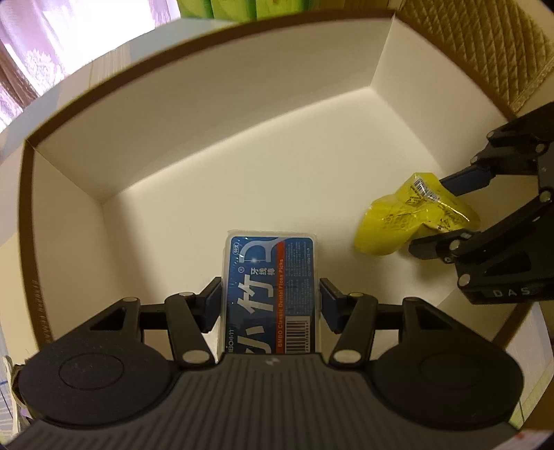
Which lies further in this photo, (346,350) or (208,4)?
(208,4)

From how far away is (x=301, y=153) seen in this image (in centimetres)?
23.5

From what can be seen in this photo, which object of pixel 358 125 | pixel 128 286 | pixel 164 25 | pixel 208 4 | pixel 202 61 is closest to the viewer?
pixel 202 61

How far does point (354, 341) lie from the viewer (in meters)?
0.07

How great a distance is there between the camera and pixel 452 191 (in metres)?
0.17

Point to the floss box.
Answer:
[270,287]

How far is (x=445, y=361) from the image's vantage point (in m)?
0.05

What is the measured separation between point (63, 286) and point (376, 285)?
223 mm

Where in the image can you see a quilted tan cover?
(485, 45)

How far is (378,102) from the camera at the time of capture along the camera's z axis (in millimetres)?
264

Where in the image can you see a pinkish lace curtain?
(24,69)

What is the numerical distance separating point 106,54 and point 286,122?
1.235ft

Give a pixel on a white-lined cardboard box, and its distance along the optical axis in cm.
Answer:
[215, 114], 20.5 cm

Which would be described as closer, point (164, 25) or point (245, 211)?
point (245, 211)

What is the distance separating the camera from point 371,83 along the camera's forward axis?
268 millimetres

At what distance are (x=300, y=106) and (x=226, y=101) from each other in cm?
9.0

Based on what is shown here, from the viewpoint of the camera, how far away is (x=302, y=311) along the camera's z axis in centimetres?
13.0

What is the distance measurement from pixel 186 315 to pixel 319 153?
195mm

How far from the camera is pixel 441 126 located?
209mm

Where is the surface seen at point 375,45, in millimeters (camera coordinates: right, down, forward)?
(108, -183, 209)

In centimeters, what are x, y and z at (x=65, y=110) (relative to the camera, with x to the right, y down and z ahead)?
(-13.8, -7.4, 11.9)
